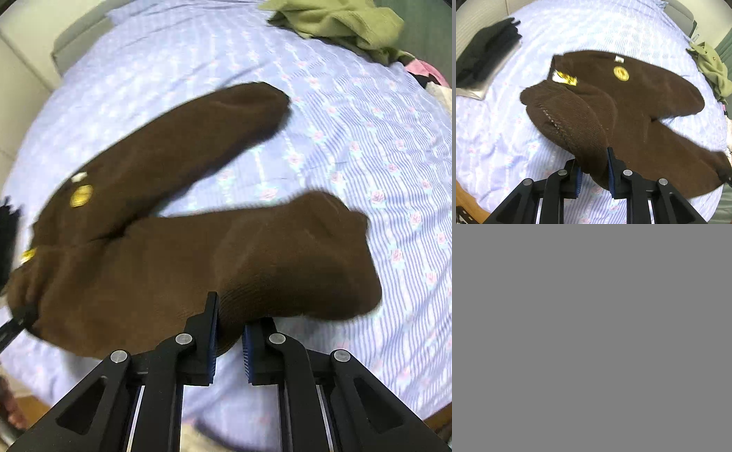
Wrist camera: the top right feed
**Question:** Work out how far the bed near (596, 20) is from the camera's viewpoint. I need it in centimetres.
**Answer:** about 42.7 cm

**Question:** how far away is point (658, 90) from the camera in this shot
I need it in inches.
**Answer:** about 10.6 in

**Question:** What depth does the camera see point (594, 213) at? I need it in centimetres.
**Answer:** about 17.6 cm

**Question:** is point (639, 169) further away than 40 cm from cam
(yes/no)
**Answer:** no

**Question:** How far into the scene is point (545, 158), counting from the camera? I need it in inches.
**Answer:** about 8.1 in

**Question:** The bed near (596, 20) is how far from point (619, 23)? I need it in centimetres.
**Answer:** about 11.4 cm

